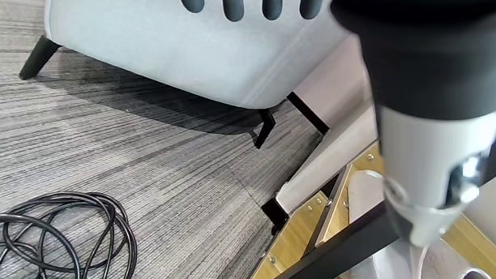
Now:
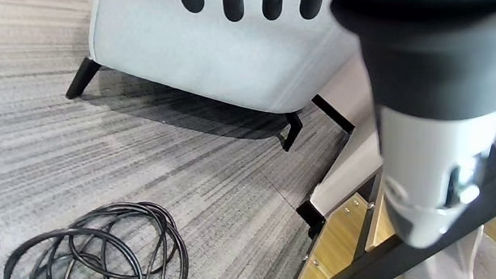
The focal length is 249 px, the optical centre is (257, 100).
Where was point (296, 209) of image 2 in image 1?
[261, 206]
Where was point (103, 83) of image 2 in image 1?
[63, 65]
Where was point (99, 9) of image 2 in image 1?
out of view
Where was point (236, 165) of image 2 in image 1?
[202, 159]
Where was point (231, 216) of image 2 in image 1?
[191, 211]
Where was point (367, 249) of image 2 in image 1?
[317, 244]
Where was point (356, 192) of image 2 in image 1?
[320, 190]
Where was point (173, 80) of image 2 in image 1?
[138, 66]
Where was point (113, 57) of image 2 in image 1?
[70, 36]
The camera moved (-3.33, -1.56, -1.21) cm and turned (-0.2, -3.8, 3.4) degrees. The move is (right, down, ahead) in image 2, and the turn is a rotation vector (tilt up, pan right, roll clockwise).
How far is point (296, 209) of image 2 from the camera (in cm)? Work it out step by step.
Match in image 1: (261, 206)
Lens distortion: small
With the camera's turn undone = (261, 206) rotated by (0.2, 3.8, -3.4) degrees = (284, 204)
Shift in x = 284 - 296 = -12 px
Pixels from centre = 284 - 257 = 27 px
Depth = (focal length * move right - pixels from centre * move ahead) / shift = (249 * (-3.33) - 27 * (-1.21)) / (-12) = (-829.17 - (-32.67)) / (-12) = -796.5 / (-12) = 66.4 cm
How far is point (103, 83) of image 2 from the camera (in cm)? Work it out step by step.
Match in image 1: (63, 65)
Lens distortion: small
With the camera's turn undone = (63, 65) rotated by (0.2, 3.8, -3.4) degrees = (87, 76)
Shift in x = 87 - 103 = -16 px
Pixels from centre = 87 - 257 = -170 px
Depth = (focal length * move right - pixels from centre * move ahead) / shift = (249 * (-3.33) - (-170) * (-1.21)) / (-16) = (-829.17 - 205.7) / (-16) = -1034.87 / (-16) = 64.7 cm
